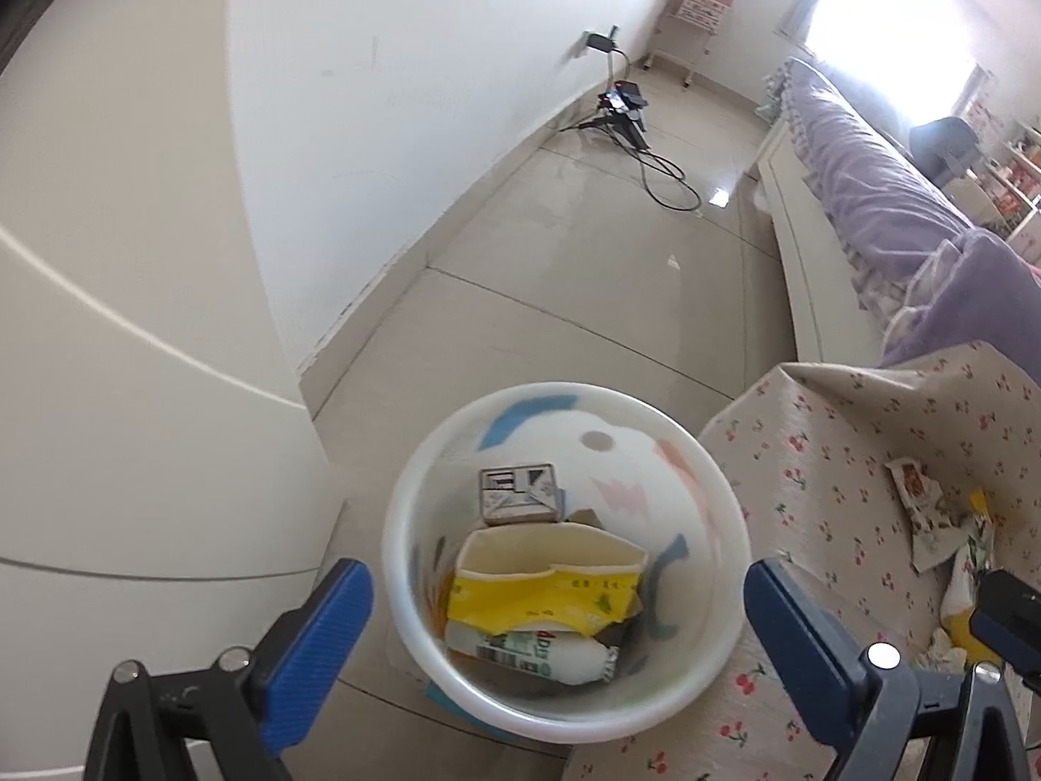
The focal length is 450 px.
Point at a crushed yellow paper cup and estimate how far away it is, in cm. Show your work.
Position in the image: (569, 577)
Endpoints: (545, 628), (549, 524)
Apparent size = √((549 - 545)² + (628 - 524)²) = 104 px
Physical size ≈ 6.6 cm
Distance from the camera = focal length · physical size / apparent size = 450 · 6.6 / 104 = 28.6 cm
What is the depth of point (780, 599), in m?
0.083
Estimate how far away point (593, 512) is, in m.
0.348
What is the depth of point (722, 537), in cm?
23.5
